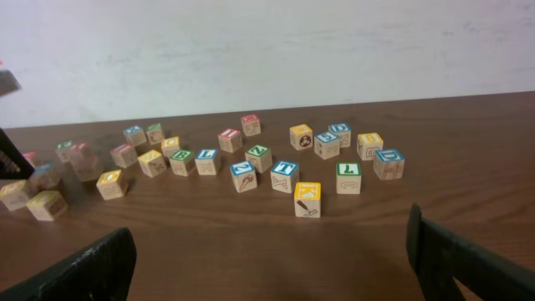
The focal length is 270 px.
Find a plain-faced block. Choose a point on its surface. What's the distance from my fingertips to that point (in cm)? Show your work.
Where the fingertips would meet: pixel (264, 248), depth: about 9.5 cm
Plain-faced block: pixel (389, 161), depth: about 35.3 cm
Ahead = object depth - fingertip depth = 35.3 - 9.5 = 25.8 cm
Right of the fingertips: about 16.2 cm
Down from the fingertips: about -1.9 cm
Total distance = sqrt(ahead^2 + right^2 + down^2) = sqrt(25.8^2 + 16.2^2 + (-1.9)^2) = 30.5 cm
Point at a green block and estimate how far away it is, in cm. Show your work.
Location: (348, 168)
Edges: (337, 168), (359, 168)
Size in the image = 359 - 337 = 22 px
Actual size: about 2.8 cm
Depth = focal length * actual size / size in the image = 270 * 2.8 / 22 = 34.4 cm
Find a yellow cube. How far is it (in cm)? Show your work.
Location: (112, 185)
Edges: (109, 171), (114, 197)
Size in the image = sqrt((114 - 109)^2 + (197 - 171)^2) = 26 px
Actual size: about 4.0 cm
Depth = focal length * actual size / size in the image = 270 * 4.0 / 26 = 41.5 cm
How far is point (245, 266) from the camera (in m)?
0.280
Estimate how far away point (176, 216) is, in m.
0.355
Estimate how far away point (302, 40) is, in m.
0.539
